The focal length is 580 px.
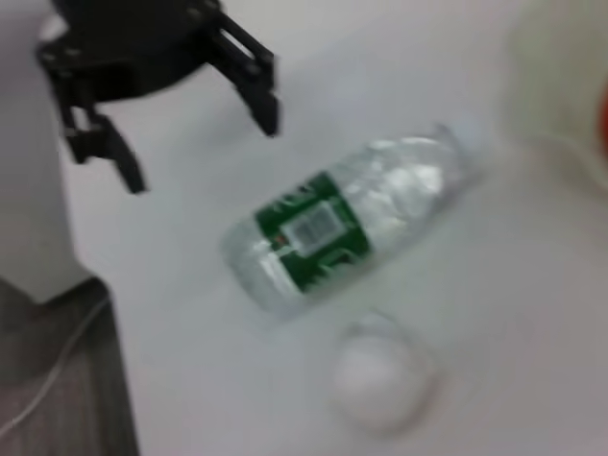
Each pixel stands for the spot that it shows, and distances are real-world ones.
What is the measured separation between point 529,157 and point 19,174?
0.778 meters

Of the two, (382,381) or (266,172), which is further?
(266,172)

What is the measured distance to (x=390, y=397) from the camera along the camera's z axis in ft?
1.045

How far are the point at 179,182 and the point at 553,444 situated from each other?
1.085 feet

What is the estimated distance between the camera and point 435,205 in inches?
14.83

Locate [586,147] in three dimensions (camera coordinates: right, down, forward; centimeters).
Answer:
(17.6, -5.0, 36.4)

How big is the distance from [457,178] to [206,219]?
0.189 meters

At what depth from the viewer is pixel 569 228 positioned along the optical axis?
0.342 meters

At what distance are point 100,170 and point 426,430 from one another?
14.29 inches

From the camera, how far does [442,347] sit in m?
0.326

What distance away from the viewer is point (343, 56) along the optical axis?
19.74 inches

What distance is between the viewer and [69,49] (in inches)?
10.23

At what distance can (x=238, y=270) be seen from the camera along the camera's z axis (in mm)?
356

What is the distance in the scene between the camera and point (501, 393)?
302 millimetres

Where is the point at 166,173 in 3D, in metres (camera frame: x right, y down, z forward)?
(-0.116, -0.046, 0.492)

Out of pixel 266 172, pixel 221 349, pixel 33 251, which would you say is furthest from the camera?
pixel 33 251

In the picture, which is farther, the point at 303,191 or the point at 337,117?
the point at 337,117

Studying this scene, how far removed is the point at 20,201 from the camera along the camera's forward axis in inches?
36.91

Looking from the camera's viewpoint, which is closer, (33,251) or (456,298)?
(456,298)

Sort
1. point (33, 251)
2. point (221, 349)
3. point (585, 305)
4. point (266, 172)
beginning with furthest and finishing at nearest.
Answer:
point (33, 251), point (266, 172), point (221, 349), point (585, 305)

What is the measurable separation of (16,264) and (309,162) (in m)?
0.790

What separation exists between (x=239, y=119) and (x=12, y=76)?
0.436 m

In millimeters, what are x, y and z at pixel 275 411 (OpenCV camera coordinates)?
(-17, 106, 337)
